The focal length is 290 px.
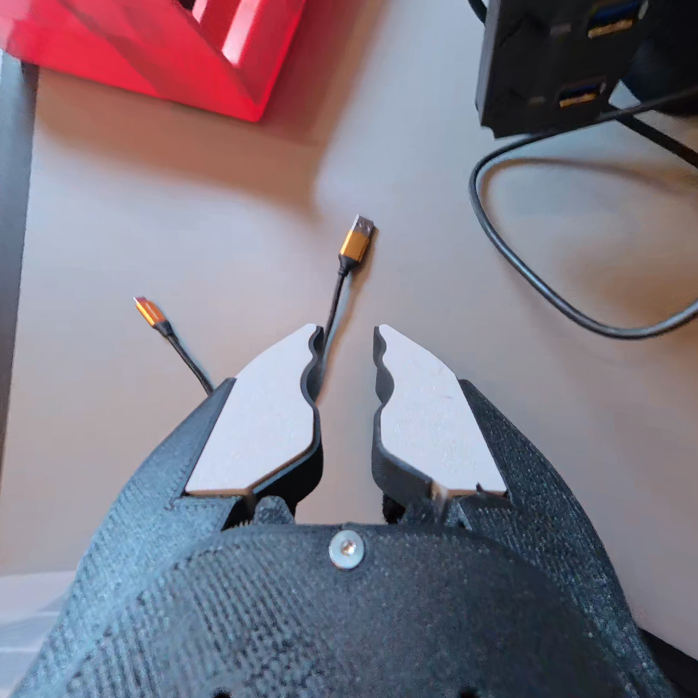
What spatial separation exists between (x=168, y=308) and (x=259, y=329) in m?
0.079

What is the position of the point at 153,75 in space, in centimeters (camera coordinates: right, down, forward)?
(-13.5, -18.9, 20.2)

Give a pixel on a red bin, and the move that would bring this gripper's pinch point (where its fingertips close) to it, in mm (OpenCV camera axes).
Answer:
(158, 49), offset (-110, -165, 26)

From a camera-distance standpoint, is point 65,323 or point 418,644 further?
point 65,323

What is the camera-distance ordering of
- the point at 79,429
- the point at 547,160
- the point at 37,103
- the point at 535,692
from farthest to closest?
1. the point at 37,103
2. the point at 79,429
3. the point at 547,160
4. the point at 535,692

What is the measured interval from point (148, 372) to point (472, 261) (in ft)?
0.829

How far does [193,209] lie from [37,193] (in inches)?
6.31

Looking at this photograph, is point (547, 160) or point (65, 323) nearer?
point (547, 160)

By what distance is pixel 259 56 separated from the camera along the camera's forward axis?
0.574ft

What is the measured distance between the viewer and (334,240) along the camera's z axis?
0.205 m

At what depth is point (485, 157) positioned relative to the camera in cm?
18.1

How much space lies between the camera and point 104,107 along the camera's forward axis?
0.812ft

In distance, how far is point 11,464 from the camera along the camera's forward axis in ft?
0.834

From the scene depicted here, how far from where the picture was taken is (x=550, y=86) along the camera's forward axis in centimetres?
10.1

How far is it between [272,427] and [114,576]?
0.038 meters

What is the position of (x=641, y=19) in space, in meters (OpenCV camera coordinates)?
(0.085, -0.096, 0.085)

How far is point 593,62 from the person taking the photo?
0.094 m

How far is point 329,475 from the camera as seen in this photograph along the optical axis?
7.87 inches

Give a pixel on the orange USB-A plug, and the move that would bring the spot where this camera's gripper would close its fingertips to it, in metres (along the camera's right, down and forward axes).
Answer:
(356, 241), offset (0.005, -0.062, 0.050)
